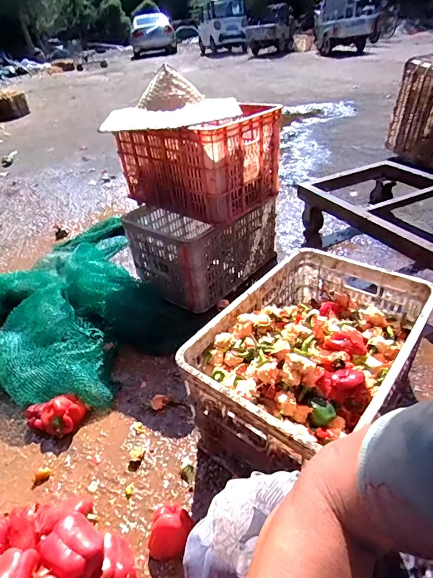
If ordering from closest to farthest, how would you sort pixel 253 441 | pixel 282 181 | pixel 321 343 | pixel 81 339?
pixel 253 441, pixel 321 343, pixel 81 339, pixel 282 181

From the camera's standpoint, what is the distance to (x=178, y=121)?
1.035 m

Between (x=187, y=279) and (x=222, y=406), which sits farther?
(x=187, y=279)

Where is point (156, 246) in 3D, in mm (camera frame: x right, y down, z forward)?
(-205, -145, 1217)

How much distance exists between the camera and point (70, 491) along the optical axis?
797mm

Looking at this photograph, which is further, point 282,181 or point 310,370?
point 282,181

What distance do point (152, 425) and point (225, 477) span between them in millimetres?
233

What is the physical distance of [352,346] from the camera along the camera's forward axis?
0.763 meters

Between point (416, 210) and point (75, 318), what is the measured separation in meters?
1.567

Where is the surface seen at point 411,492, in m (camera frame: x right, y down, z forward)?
(0.112, 0.117, 0.206)

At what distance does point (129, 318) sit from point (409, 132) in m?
2.115

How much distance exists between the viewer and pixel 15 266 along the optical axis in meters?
1.694

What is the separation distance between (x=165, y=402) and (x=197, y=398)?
257 mm

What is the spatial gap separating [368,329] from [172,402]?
20.81 inches

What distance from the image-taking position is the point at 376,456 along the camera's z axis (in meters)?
0.237

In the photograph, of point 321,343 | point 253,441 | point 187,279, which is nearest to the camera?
point 253,441

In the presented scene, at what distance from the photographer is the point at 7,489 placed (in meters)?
0.818

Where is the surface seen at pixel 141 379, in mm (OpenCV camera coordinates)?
(-215, 262, 1036)

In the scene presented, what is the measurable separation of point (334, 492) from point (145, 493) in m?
0.644

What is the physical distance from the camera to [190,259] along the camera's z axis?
113.8cm

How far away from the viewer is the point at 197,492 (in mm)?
769

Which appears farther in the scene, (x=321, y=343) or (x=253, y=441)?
(x=321, y=343)

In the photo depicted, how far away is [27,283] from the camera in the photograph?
1310mm
